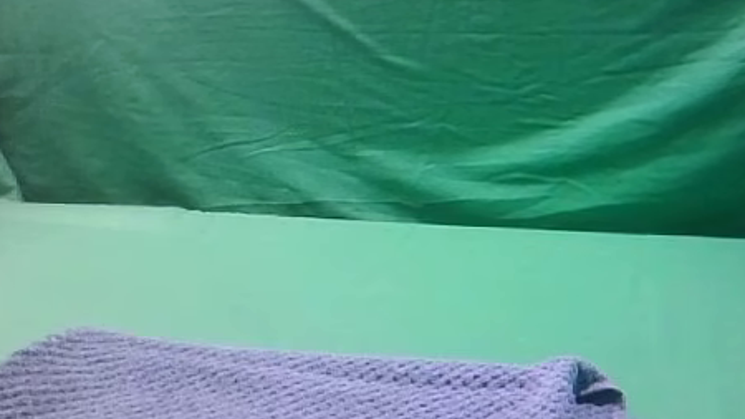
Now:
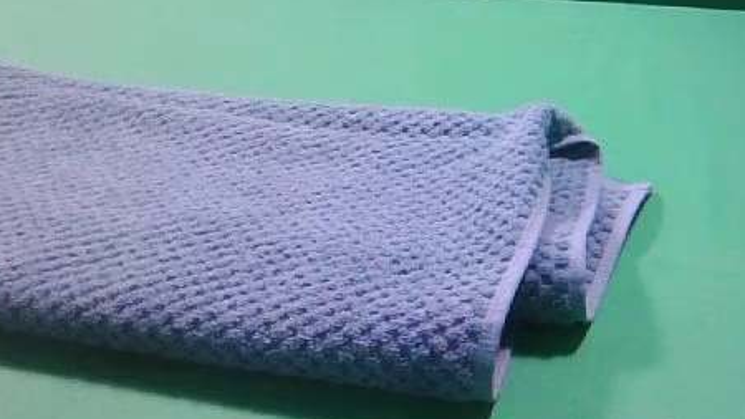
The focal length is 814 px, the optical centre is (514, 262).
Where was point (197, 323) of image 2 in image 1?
out of view
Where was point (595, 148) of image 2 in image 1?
[618, 394]
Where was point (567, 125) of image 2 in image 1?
[592, 373]
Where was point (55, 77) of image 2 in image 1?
[140, 339]
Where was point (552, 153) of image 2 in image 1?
[579, 400]
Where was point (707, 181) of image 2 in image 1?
out of view
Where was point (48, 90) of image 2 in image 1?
[135, 353]
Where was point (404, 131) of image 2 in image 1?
[447, 384]
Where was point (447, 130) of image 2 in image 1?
[486, 382]
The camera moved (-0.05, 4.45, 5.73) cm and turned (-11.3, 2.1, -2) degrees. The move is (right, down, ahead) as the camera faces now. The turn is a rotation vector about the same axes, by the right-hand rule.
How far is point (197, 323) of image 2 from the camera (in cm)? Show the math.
Same point in image 1: out of view, so can't triangulate
Estimated depth ≈ 31.9 cm
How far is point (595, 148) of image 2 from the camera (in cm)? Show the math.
Same point in image 1: (618, 394)
Lens distortion: small
Corrected for the turn = (618, 394) rotated by (11.3, -2.1, 2) degrees = (585, 235)
Shift in y = 235 - 148 = 87 px
Pixels from centre = 235 - 262 = -27 px
Depth = (focal length * move down - pixels from centre * move ahead) / shift = (814 * 4.45 - (-27) * 5.73) / 87 = (3622.3 - (-154.71)) / 87 = 3777.01 / 87 = 43.4 cm
